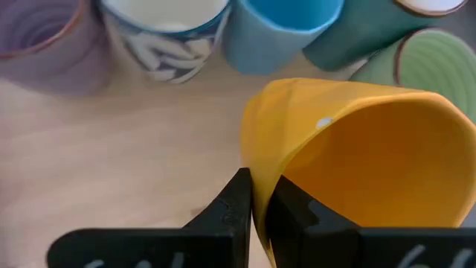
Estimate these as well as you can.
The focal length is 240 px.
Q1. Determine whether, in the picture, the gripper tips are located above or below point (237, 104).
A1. below

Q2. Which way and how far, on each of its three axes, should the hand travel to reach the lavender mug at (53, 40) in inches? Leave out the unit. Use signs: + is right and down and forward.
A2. (-4.1, -2.3, 1.4)

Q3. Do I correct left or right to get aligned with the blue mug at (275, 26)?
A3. right

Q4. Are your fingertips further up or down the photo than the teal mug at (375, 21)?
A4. down

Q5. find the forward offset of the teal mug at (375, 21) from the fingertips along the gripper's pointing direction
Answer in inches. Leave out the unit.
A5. 4.6

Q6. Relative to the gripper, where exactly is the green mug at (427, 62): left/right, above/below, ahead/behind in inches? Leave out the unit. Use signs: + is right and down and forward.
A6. (5.5, -1.7, 4.0)

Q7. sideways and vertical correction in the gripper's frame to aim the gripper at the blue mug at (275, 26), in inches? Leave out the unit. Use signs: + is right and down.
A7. (0.7, -2.7)

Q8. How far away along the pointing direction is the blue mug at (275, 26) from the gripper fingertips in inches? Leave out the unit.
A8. 3.5

